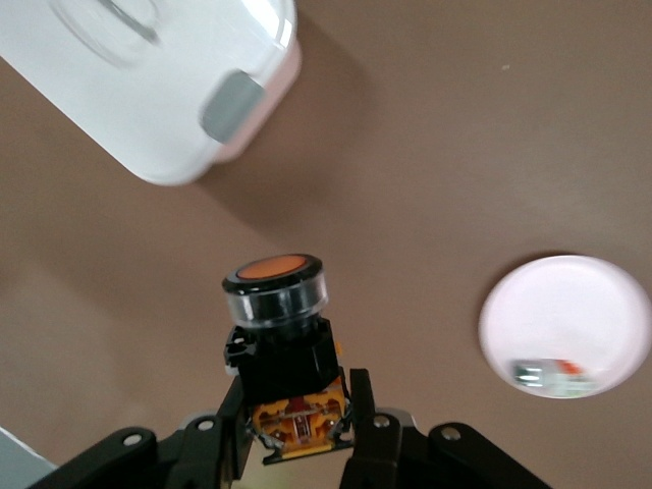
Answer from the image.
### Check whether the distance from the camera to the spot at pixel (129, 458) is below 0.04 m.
no

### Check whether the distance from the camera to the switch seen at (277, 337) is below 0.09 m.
no

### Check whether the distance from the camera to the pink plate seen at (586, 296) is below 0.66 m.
yes

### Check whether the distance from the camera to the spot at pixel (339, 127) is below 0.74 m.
yes

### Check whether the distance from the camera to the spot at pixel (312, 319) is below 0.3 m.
yes

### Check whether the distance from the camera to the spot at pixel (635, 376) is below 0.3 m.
no

